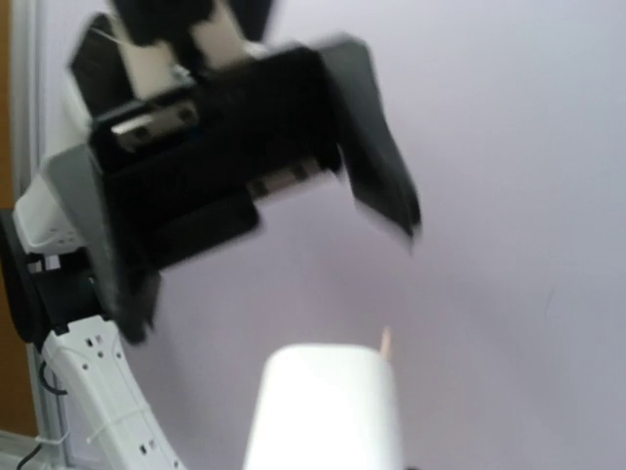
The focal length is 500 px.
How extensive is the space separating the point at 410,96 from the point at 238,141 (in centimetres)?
36.9

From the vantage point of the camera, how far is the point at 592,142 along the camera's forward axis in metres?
0.50

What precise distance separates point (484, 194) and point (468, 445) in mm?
310

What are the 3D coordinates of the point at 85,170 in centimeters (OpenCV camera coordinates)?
(-7.7, -2.2, 16.4)

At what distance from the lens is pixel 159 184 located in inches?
7.65

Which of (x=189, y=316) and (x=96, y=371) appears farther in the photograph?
(x=189, y=316)

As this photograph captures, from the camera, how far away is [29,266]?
1.390ft

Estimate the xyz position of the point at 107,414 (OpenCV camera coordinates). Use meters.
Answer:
(-0.168, 0.149, 0.387)

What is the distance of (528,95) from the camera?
50.5 centimetres

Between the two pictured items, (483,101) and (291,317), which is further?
(291,317)

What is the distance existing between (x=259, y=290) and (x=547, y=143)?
0.36 metres

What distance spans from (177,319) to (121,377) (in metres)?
0.18

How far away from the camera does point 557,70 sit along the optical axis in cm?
49.6

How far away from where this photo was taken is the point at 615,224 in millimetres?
516

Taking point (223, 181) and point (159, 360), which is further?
point (159, 360)

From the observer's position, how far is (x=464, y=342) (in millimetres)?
556

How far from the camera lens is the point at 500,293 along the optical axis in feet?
1.78
